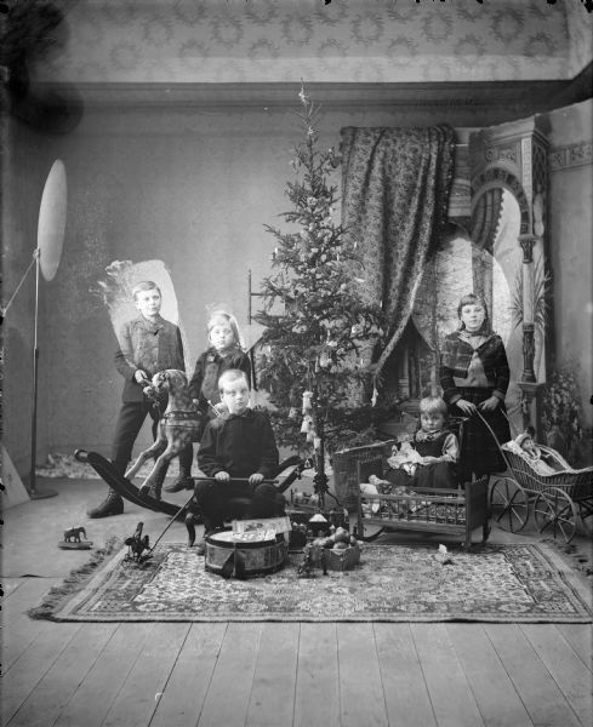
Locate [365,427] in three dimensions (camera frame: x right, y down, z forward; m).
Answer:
(0.55, 0.51, 6.53)

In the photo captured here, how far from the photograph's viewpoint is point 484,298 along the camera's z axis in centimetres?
712

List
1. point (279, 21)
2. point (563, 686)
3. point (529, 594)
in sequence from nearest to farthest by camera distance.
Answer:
point (563, 686) → point (529, 594) → point (279, 21)

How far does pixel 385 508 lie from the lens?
229 inches

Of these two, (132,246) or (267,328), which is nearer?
(267,328)

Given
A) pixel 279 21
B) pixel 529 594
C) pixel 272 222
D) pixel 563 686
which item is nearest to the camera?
pixel 563 686

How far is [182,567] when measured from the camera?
207 inches

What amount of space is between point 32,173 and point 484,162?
3.86 meters

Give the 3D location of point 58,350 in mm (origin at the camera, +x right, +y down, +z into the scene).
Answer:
(-2149, -115, 7391)

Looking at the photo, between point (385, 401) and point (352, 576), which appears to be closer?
point (352, 576)

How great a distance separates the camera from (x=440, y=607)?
14.8 ft

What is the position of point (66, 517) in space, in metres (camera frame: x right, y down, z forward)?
(-1.78, 1.19, 6.31)

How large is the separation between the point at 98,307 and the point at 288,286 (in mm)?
2045

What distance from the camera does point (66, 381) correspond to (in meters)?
7.41

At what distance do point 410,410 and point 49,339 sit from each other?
10.9 feet

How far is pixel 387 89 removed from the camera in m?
6.70

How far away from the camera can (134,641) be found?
4.04 m

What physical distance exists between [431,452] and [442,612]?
1.88 metres

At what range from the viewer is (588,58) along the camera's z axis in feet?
19.0

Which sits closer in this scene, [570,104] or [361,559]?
[361,559]

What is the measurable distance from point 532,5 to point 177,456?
4.19m

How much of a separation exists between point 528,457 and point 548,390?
1088 mm

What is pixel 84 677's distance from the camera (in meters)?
3.62
